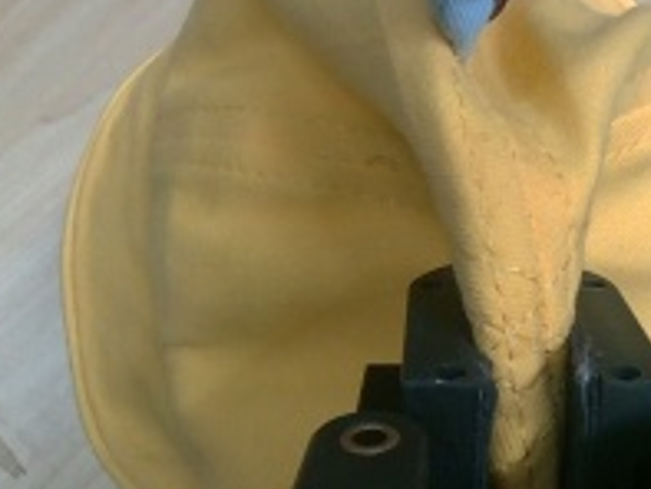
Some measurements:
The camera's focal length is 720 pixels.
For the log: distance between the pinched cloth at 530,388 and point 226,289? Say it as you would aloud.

ninety-two millimetres

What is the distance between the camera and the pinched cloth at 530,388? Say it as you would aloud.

eighty-five millimetres

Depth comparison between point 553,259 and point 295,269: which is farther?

point 295,269

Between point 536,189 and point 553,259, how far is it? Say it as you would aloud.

nine millimetres

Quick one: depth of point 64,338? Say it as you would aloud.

two hundred eighty-one millimetres

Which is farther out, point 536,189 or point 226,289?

point 226,289

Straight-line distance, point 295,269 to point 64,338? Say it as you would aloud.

one hundred sixty millimetres

